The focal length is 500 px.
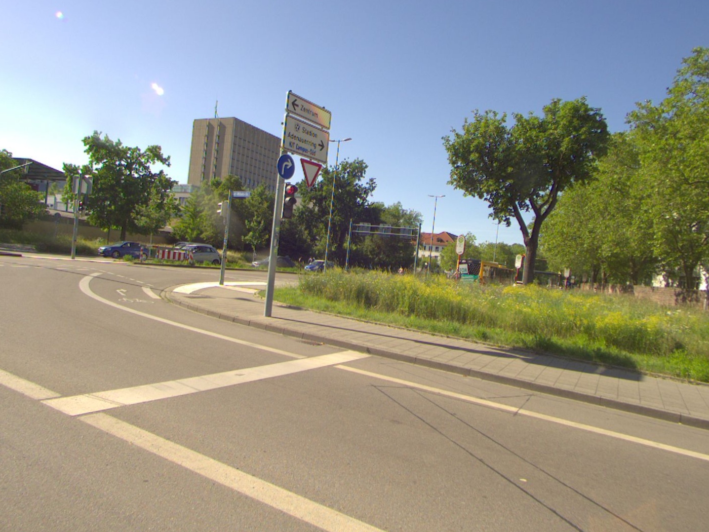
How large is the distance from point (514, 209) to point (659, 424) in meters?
21.1

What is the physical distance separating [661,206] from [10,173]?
4950cm

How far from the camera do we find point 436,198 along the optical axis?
7465cm

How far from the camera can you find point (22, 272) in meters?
15.4

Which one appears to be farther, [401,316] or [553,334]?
[401,316]

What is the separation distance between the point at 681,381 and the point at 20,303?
13.1 metres

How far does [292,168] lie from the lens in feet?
39.9

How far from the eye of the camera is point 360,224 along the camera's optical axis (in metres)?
74.5

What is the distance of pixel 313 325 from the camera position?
11.5 meters

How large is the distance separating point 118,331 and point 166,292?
7663 millimetres

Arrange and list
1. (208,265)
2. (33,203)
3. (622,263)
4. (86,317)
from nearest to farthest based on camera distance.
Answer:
(86,317) < (208,265) < (33,203) < (622,263)

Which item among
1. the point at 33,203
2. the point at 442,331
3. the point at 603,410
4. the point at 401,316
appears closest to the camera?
the point at 603,410

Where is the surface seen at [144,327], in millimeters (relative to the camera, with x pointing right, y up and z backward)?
(-4014, -1116, -9296)

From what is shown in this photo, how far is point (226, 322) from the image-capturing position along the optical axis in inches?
445

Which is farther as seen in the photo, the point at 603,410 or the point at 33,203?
the point at 33,203

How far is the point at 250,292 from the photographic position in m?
17.4

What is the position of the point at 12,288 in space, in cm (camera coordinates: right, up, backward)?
(-857, -53, -1203)

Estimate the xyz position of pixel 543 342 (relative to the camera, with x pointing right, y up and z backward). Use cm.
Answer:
(415, -164, -1131)

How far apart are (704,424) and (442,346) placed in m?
4.64

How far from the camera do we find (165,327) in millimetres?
9560

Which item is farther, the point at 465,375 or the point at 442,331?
the point at 442,331

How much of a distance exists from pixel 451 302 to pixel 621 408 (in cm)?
633

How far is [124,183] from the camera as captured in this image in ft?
162
